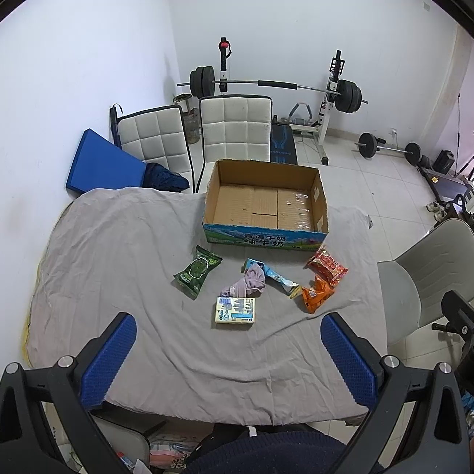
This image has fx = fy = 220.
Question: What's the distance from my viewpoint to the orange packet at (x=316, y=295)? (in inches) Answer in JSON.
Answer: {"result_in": 21.3}

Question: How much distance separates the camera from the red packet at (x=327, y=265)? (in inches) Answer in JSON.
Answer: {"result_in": 23.7}

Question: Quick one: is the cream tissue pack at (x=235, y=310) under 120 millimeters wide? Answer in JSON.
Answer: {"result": true}

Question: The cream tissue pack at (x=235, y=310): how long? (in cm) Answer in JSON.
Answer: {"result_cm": 9.9}

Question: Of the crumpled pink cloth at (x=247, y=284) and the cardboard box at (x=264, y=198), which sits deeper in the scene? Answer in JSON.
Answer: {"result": "cardboard box"}

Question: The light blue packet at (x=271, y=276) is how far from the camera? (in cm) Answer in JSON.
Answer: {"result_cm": 60.0}

